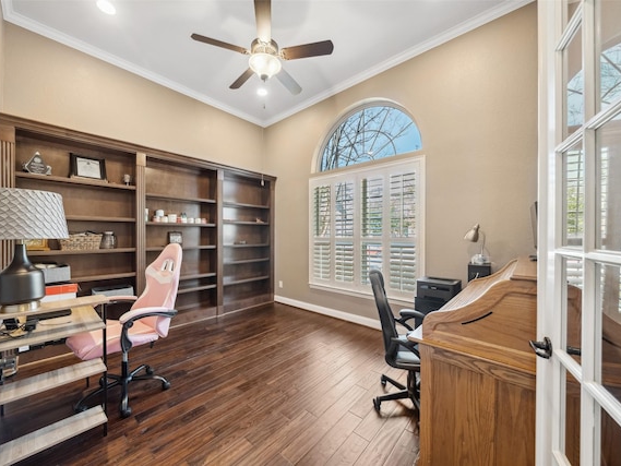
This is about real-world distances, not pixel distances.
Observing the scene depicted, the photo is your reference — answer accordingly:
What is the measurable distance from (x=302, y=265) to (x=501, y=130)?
317 cm

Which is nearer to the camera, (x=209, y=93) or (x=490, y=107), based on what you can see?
(x=490, y=107)

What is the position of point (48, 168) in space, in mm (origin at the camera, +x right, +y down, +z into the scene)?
(-2740, -673, 2510)

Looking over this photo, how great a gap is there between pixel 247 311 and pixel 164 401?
7.57ft

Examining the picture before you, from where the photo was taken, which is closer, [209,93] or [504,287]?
[504,287]

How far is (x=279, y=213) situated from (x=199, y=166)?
163cm

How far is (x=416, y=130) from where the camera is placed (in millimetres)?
3354

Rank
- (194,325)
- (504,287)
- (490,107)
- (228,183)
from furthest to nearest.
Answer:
(228,183) → (194,325) → (490,107) → (504,287)

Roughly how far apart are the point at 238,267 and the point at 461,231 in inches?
136

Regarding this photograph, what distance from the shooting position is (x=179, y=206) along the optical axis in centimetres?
376

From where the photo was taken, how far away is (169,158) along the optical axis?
132 inches

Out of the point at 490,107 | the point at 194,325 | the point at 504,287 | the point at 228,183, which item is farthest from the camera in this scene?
the point at 228,183

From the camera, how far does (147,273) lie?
7.93 feet

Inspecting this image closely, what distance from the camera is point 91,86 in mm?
2925

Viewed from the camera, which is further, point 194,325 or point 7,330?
point 194,325

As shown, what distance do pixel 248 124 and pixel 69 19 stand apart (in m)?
2.58

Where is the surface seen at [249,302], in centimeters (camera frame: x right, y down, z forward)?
(-109, 122, 439)

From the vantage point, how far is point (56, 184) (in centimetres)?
266

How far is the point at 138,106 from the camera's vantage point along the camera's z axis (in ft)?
10.8

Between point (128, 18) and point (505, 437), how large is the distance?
4340 millimetres

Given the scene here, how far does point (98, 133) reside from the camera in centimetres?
295

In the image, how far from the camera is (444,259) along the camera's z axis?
302 cm

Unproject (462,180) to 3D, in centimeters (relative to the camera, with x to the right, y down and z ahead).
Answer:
(169, -59, 291)
